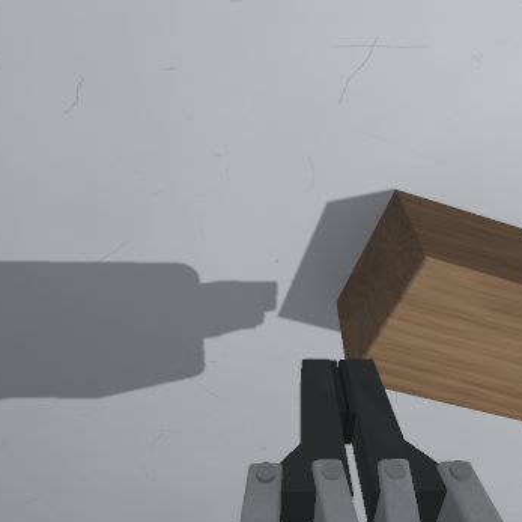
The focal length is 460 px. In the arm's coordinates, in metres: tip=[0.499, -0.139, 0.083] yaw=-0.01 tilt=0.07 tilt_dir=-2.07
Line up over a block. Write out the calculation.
Block: at (485, 313)
Going straight down, the gripper lands at: (323, 277)
Gap right in the picture ~ 0.044 m
Gap up in the picture ~ 0.019 m, after correcting for the viewing angle (in raw pixels, the point is below the landing spot)
Picture right, in the arm's axes = (cos(yaw), sin(yaw)) = (cos(-0.01), sin(-0.01)) = (1.000, -0.010)
Picture up, in the arm's axes = (-sin(yaw), cos(yaw)) = (0.010, 1.000)
Move = gap right * picture right + gap up * picture up = 0.044 * (1.000, -0.010) + 0.019 * (0.010, 1.000) = (0.044, 0.019) m
Goal = tip + move = (0.499, -0.139) + (0.044, 0.019) = (0.543, -0.120) m
Distance to move = sqrt(0.044**2 + 0.019**2) = 0.048 m
Lined up already (within 0.02 m)? 0.048 >= 0.02, so no
